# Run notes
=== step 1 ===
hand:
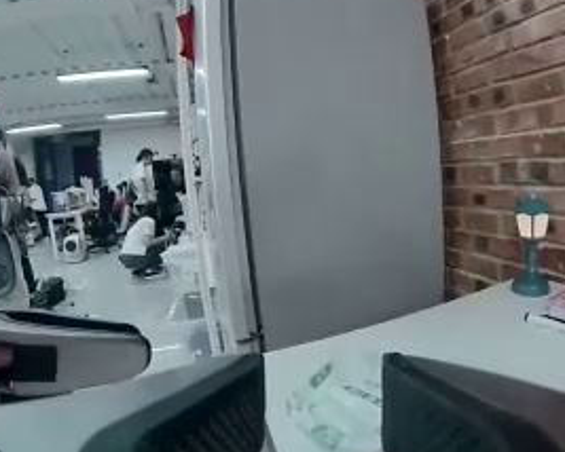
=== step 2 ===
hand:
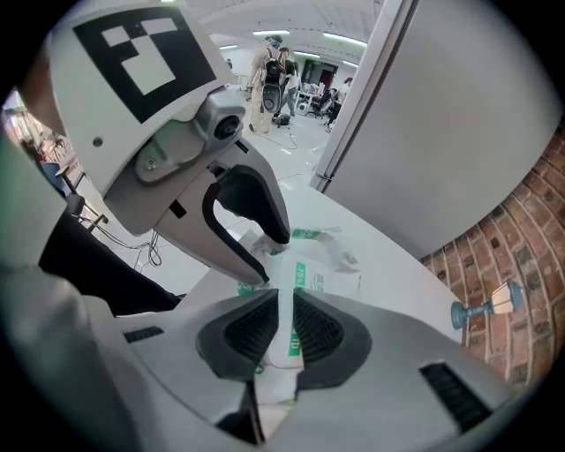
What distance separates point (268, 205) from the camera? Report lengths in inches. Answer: roughly 5.3 inches
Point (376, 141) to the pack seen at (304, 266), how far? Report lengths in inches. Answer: roughly 14.0 inches
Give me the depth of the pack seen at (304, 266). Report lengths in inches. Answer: roughly 5.0 inches
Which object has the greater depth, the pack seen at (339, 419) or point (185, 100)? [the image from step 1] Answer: point (185, 100)
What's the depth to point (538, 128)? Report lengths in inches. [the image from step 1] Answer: roughly 20.1 inches
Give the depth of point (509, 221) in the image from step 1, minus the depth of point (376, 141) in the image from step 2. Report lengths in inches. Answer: 14.1 inches
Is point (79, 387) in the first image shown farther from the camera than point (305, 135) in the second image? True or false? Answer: false
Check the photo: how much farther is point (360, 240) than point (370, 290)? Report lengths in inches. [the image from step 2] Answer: roughly 1.9 inches
